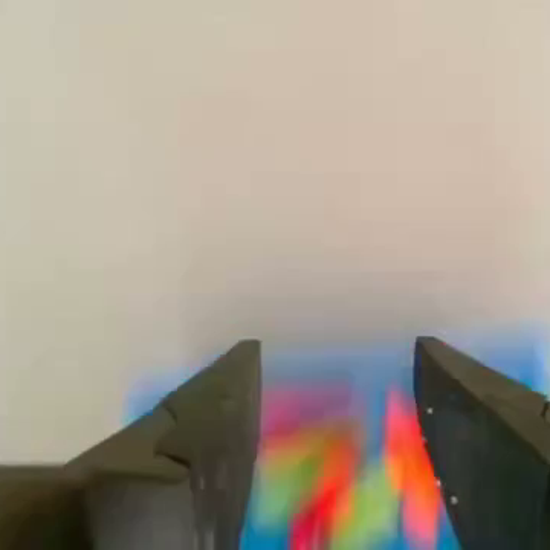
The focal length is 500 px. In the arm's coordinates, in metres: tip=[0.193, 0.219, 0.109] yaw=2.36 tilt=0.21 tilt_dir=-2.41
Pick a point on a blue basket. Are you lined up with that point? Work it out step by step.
Blue basket: at (506, 359)
Where the gripper would land: (321, 278)
Error right in the picture ≈ 0.085 m
Error up in the picture ≈ -0.037 m
Picture right, in the arm's axes = (cos(yaw), sin(yaw)) = (cos(2.36), sin(2.36)) = (-0.710, 0.704)
Picture up, in the arm's axes = (-sin(yaw), cos(yaw)) = (-0.704, -0.710)
Move = error right × picture right + error up × picture up = 0.085 × (-0.710, 0.704) + (-0.037) × (-0.704, -0.710) = (-0.034, 0.086) m
Target = tip + move = (0.193, 0.219) + (-0.034, 0.086) = (0.159, 0.305) m
Length of the move = √((-0.034)² + 0.086²) = 0.092 m
Lined up (within 0.02 m)? 0.092 ≥ 0.02, so no
